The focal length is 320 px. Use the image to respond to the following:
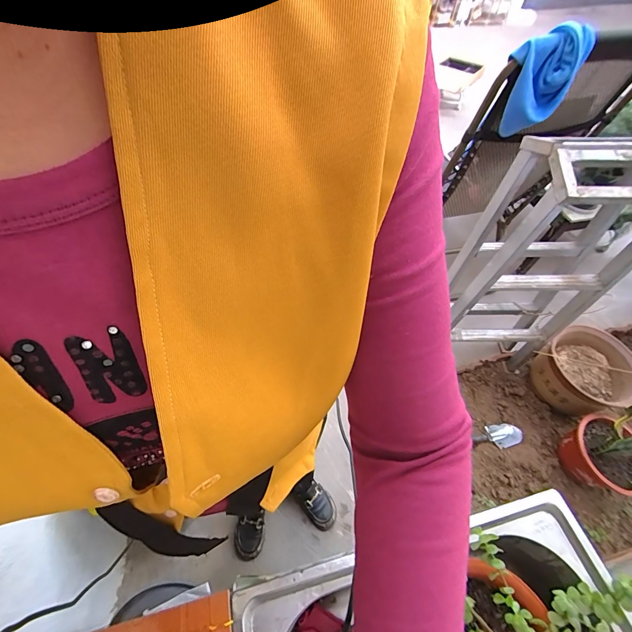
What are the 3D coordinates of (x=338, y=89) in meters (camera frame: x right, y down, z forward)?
(0.009, -0.088, 0.126)

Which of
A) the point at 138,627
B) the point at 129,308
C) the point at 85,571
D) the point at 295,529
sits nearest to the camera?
the point at 129,308

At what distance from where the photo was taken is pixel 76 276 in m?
0.134

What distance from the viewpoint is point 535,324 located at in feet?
4.156

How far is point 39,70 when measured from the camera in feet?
0.356

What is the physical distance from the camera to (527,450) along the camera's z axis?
1261mm

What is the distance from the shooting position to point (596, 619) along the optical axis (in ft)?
1.394

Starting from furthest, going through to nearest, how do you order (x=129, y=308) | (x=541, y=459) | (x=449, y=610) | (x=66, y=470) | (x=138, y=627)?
(x=541, y=459) > (x=138, y=627) > (x=449, y=610) > (x=66, y=470) > (x=129, y=308)

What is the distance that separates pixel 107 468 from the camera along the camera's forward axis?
176 millimetres

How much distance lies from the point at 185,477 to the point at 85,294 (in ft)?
0.366

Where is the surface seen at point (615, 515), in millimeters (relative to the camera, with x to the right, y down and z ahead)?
(1086, 724, 1169)

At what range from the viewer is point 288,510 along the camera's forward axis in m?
1.159

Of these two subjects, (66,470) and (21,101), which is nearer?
(21,101)

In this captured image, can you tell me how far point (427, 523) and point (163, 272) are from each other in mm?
219

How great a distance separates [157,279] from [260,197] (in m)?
0.058

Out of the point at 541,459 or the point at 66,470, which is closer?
the point at 66,470

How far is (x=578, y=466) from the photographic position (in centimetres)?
118.4

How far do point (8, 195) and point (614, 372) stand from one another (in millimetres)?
1760

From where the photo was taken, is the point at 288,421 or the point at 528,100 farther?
the point at 528,100

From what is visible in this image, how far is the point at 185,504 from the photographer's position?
19.0 centimetres

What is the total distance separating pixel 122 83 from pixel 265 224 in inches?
2.66

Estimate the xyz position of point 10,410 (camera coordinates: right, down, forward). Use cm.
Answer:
(-13.9, 4.3, 14.6)

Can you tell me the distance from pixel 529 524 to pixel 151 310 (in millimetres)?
635
